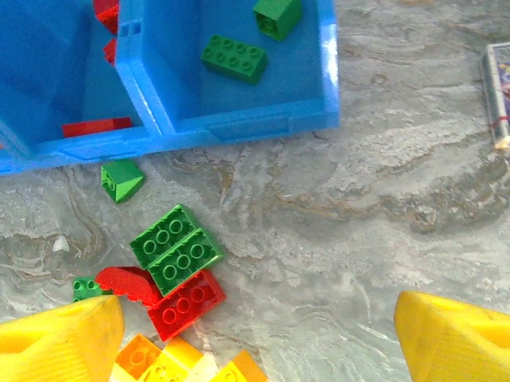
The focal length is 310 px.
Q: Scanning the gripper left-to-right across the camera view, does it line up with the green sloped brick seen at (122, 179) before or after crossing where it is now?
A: before
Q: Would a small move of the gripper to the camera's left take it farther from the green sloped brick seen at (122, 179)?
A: no
